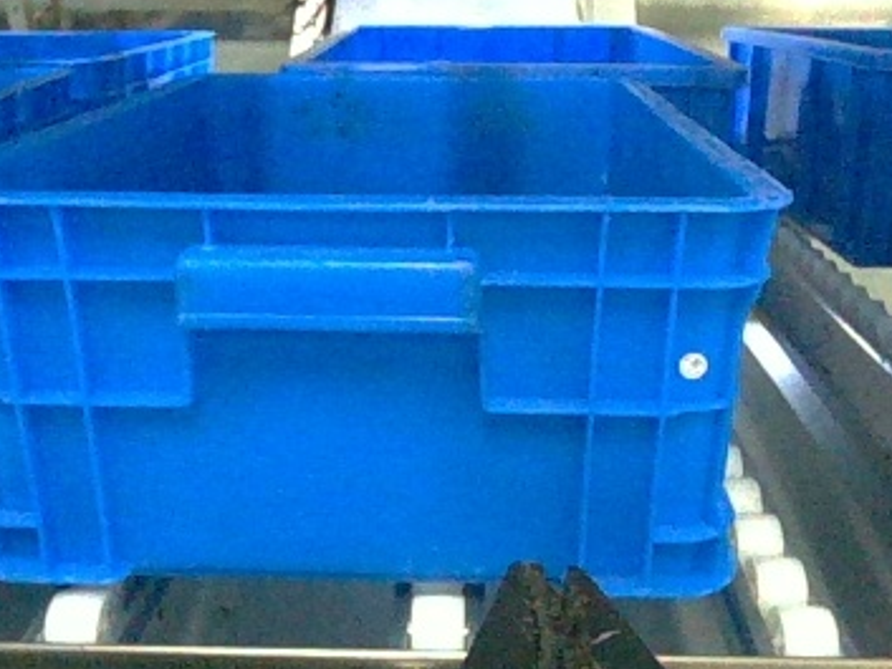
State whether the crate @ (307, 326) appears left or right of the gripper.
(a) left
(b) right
a
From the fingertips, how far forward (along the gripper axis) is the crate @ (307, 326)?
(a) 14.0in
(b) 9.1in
b
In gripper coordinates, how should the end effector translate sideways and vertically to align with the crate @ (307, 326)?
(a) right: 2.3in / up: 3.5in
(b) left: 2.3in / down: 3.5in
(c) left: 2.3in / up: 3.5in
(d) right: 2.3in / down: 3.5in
b
